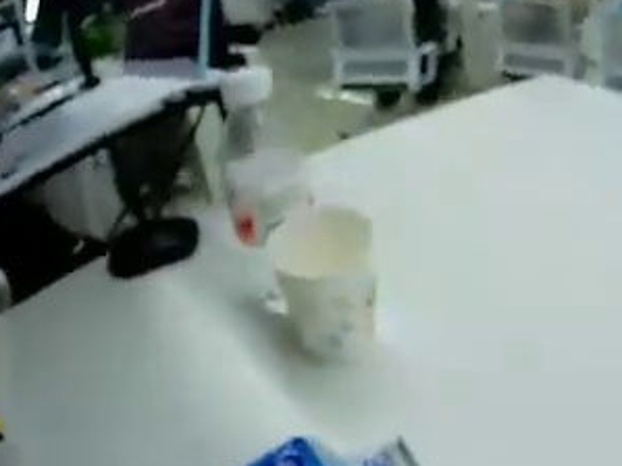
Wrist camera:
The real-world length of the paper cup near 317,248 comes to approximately 9.7 cm.
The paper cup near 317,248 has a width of 5.4 cm.
